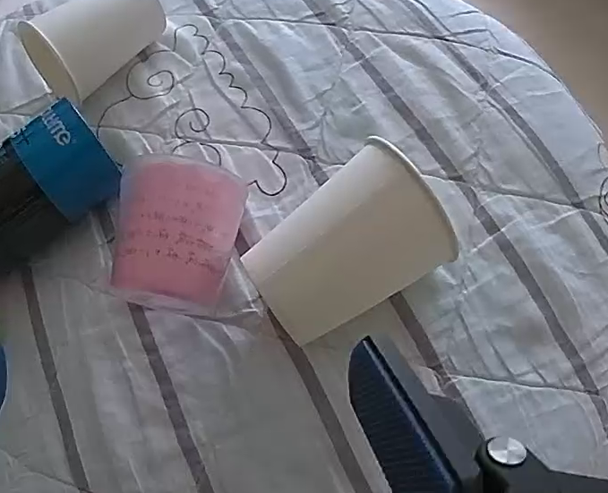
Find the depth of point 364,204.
Around 0.244 metres
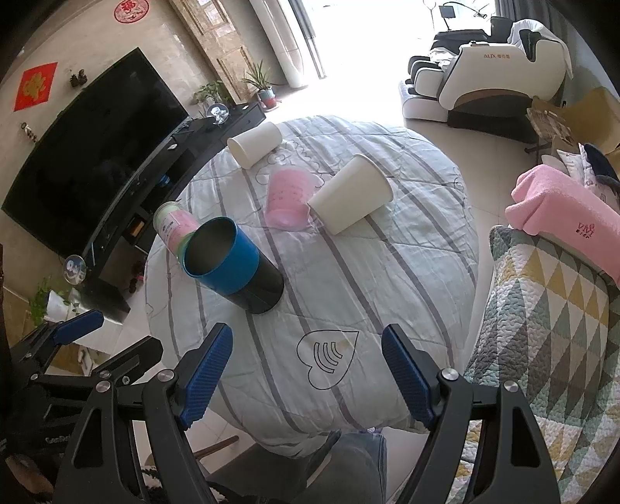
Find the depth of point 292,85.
Around 2.112 metres
